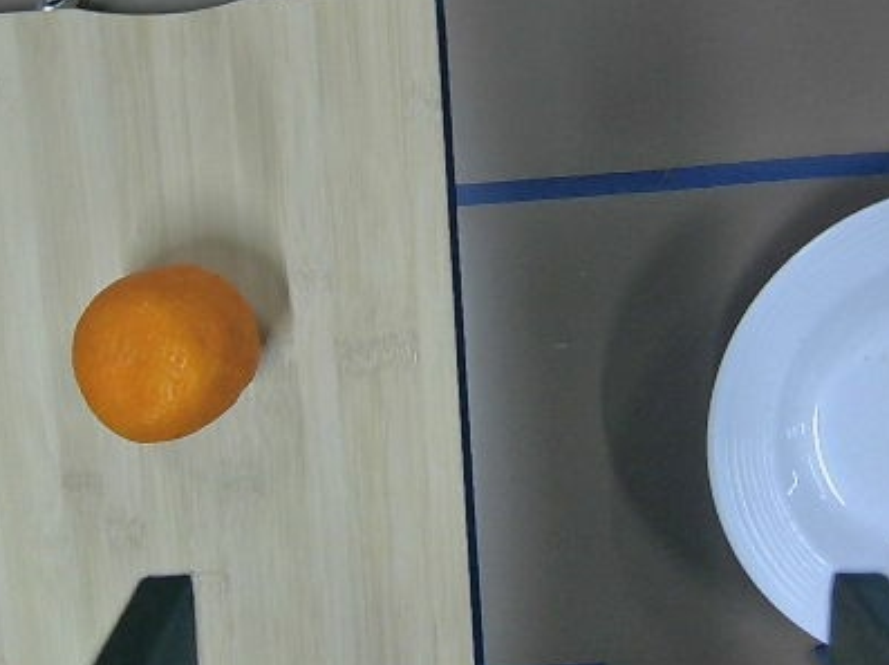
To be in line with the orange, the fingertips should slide 11.8 cm left.
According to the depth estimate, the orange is 41.7 cm from the camera.
